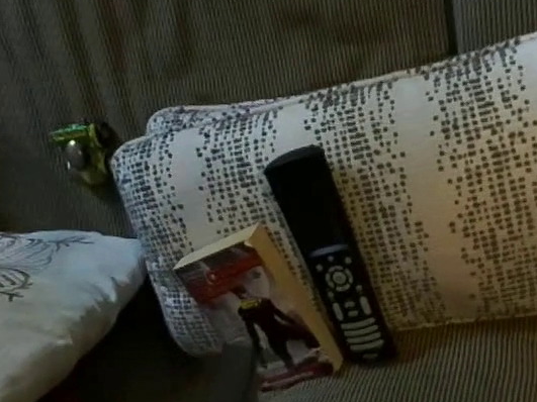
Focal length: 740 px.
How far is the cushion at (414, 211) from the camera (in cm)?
73.4
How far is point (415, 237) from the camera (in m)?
0.70
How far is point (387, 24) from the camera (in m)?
0.83
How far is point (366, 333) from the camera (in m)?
0.74
